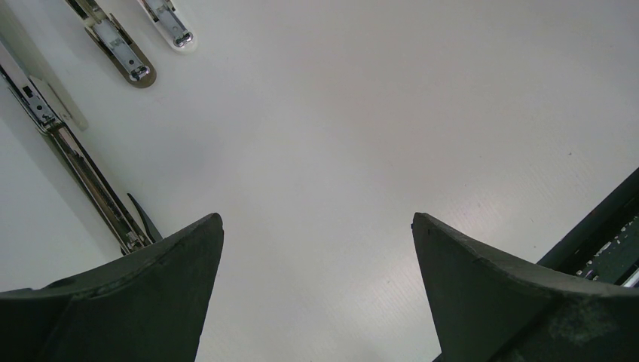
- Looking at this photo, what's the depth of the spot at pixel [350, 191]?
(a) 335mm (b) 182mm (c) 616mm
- (a)
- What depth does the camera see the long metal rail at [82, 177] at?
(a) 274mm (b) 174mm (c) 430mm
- (a)
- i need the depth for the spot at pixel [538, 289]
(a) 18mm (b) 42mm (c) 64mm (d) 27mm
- (c)
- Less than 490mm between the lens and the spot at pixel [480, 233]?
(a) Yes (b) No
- (a)
